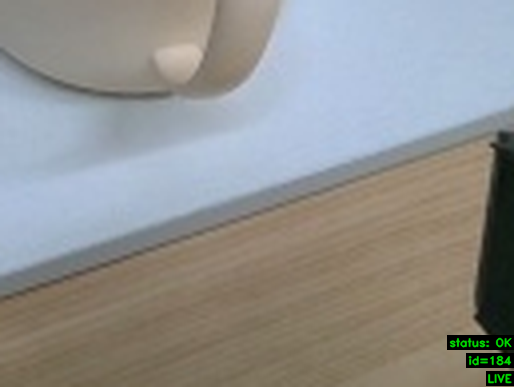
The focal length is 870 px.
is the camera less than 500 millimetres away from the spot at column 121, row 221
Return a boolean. true
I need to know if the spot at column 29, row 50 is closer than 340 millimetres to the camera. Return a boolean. true
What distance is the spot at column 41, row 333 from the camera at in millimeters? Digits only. 187
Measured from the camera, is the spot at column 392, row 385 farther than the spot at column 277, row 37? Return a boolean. false
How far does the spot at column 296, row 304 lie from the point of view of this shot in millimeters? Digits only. 205
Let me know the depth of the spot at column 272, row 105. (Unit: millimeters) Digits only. 217
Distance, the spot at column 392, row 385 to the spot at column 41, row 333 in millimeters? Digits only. 78
